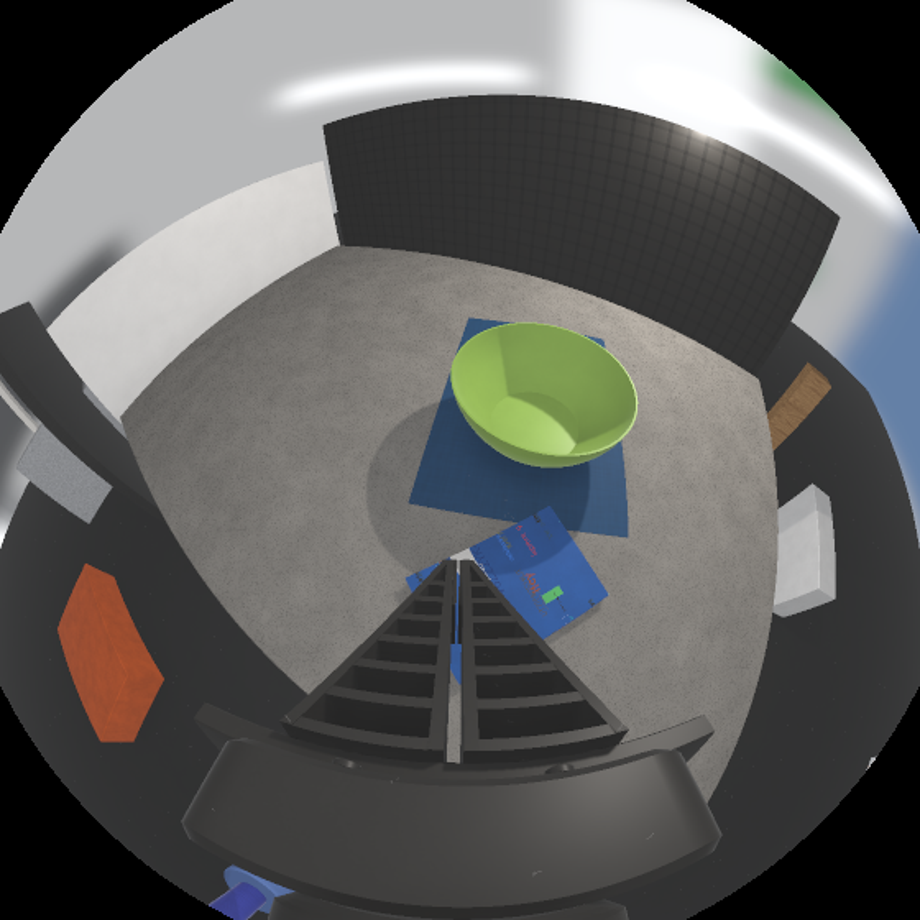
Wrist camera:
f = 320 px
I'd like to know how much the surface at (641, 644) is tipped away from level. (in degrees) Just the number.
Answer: 0
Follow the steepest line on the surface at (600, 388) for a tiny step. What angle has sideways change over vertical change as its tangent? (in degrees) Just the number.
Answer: 29
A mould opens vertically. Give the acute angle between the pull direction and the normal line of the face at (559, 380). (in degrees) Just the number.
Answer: 54
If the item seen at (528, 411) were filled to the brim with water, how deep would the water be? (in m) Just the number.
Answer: 0.088
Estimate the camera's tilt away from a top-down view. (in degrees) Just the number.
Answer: 33
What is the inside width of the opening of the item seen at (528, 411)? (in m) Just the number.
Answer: 0.215
